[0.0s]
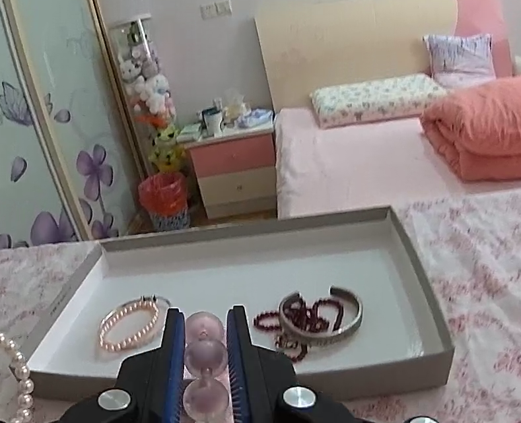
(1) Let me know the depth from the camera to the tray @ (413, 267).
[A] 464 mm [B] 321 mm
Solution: [B]
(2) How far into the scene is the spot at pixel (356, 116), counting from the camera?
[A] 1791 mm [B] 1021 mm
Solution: [A]
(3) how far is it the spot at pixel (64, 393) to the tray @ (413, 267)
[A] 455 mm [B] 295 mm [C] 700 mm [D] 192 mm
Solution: [B]
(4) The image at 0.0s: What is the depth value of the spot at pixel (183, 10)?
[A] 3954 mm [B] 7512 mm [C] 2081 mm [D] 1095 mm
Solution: [C]
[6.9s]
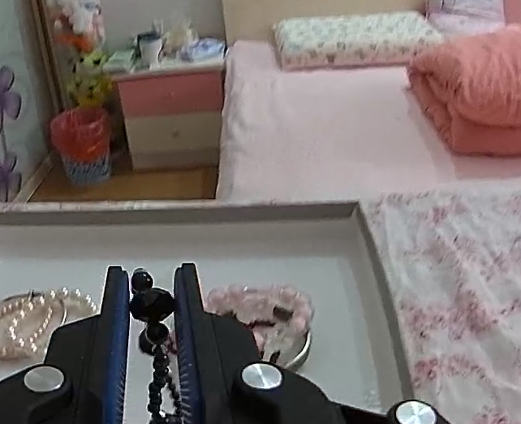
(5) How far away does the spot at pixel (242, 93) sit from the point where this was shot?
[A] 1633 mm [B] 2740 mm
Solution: [A]
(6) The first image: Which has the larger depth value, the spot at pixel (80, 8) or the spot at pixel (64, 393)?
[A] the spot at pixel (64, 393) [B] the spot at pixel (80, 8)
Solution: [B]
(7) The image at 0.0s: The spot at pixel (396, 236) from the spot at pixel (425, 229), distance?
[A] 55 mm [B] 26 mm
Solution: [A]
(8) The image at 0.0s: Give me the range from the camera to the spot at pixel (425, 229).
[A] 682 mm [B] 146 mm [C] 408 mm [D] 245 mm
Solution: [C]
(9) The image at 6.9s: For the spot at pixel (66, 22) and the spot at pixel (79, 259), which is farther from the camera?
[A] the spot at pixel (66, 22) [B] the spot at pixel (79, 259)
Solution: [A]
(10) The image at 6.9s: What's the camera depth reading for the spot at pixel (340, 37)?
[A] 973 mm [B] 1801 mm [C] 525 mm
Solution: [B]
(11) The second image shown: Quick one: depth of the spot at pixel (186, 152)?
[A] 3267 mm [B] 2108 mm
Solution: [B]
